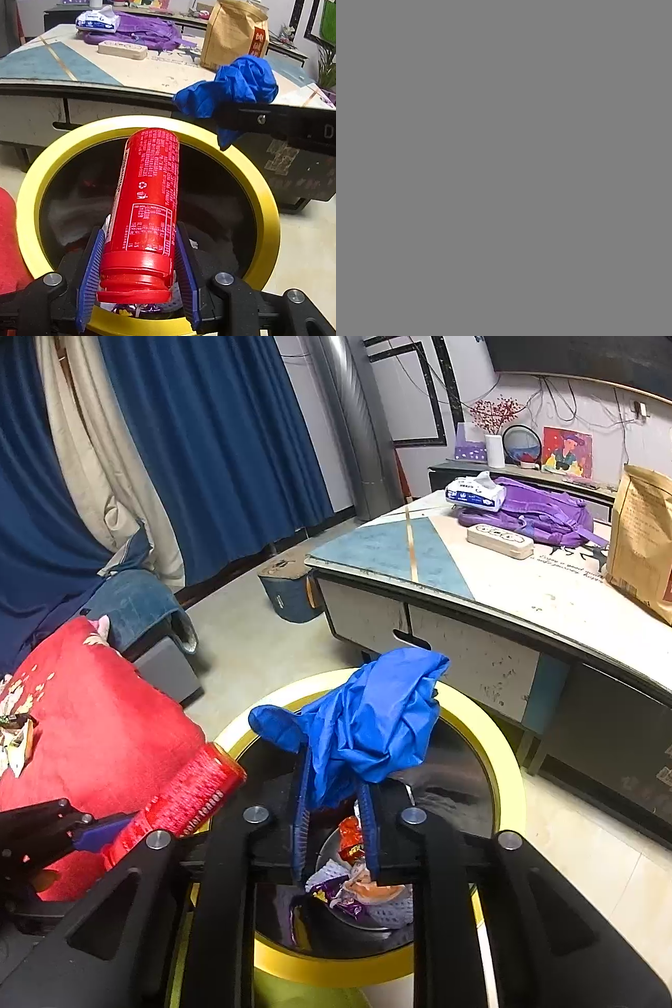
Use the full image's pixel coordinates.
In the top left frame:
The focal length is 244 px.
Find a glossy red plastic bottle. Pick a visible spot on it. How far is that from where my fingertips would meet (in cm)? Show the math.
Where the fingertips would meet: pixel (135, 239), depth ~ 13.1 cm
Glossy red plastic bottle: pixel (147, 209), depth ~ 10.4 cm
Ahead = object depth - fingertip depth = 10.4 - 13.1 = -2.7 cm
Right of the fingertips ~ 0.5 cm
Down from the fingertips ~ -2.0 cm
Total distance = sqrt(ahead**2 + right**2 + down**2) = sqrt((-2.7)**2 + 0.5**2 + (-2.0)**2) = 3.4 cm
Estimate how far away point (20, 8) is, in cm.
174.0
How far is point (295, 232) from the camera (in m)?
0.789
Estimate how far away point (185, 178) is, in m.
0.356
